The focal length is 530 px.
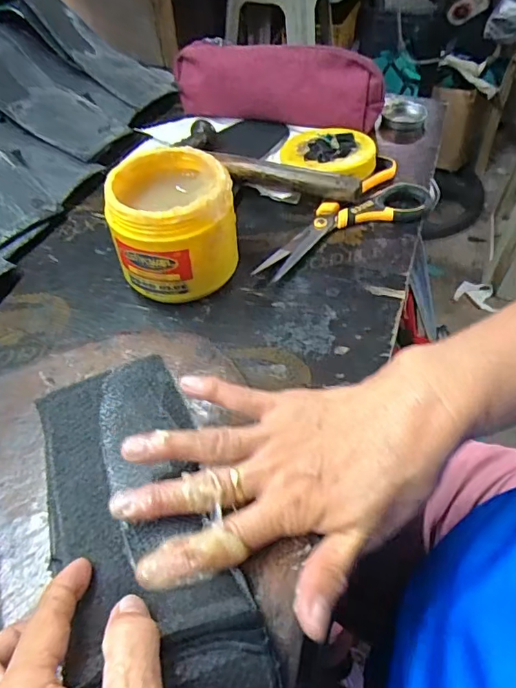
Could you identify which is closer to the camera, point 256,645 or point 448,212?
point 256,645

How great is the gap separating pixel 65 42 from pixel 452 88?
123.7cm

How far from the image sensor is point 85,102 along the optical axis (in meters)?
0.581

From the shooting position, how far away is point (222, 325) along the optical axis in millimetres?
405

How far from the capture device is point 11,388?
1.156 feet

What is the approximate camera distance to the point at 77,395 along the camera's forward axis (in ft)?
1.111

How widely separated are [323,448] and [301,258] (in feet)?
0.708

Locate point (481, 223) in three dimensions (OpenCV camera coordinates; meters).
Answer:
(0.677, -0.363, 1.591)

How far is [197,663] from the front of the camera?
0.702 ft

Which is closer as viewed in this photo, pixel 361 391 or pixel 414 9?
pixel 361 391

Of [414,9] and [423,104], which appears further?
[414,9]

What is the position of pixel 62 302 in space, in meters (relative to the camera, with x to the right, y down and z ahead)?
(-0.159, -0.034, 0.429)

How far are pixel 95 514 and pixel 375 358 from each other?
0.212 m

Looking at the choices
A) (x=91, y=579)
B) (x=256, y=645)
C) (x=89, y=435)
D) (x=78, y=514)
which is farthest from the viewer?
(x=89, y=435)

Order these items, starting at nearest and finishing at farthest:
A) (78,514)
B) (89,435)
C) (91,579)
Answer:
1. (91,579)
2. (78,514)
3. (89,435)

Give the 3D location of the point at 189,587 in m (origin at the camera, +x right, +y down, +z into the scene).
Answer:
(-0.033, 0.117, 0.254)

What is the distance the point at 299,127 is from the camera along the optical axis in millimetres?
574

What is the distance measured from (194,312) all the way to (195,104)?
0.295 meters

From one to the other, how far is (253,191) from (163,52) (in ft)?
3.689

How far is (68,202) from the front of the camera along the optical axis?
51.7 centimetres

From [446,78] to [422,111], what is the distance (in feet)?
3.462

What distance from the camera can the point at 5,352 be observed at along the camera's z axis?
39.8 cm

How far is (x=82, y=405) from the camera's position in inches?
13.13
